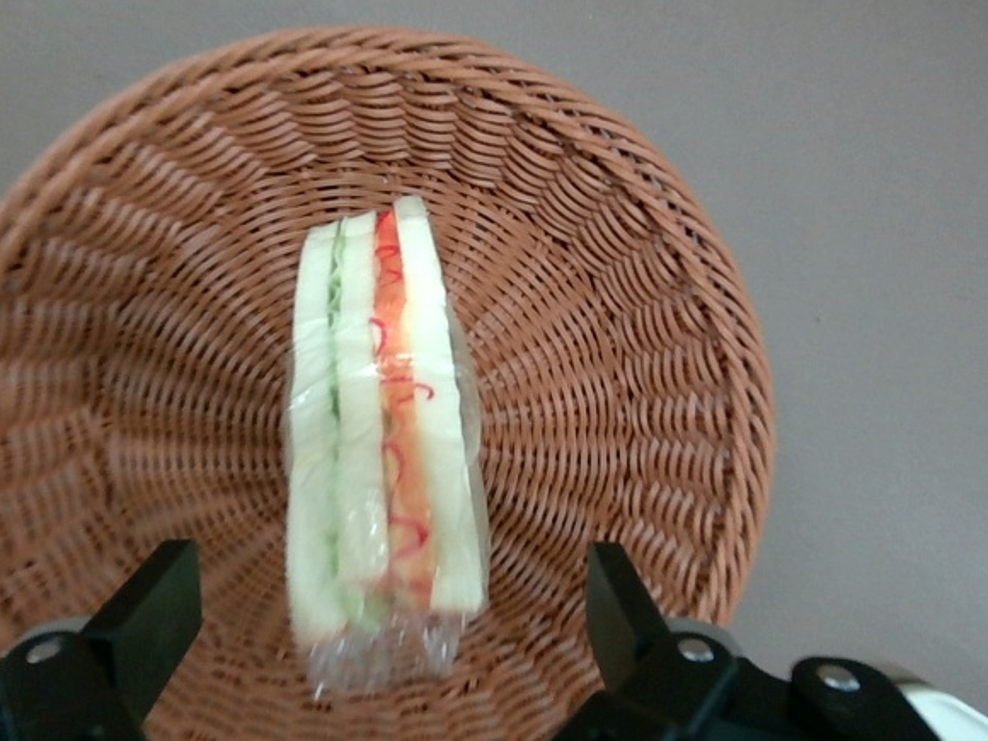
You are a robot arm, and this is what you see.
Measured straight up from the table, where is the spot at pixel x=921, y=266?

~0.0 cm

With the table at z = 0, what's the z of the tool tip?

~12.2 cm

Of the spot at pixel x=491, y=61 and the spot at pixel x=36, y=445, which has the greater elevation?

the spot at pixel x=491, y=61

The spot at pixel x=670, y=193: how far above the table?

~5.7 cm

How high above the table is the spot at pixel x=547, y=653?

~2.6 cm

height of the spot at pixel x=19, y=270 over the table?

~4.8 cm

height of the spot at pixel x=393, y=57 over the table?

~5.6 cm

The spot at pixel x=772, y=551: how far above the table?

~0.0 cm

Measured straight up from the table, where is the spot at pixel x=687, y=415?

~3.8 cm

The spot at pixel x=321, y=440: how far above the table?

~10.7 cm

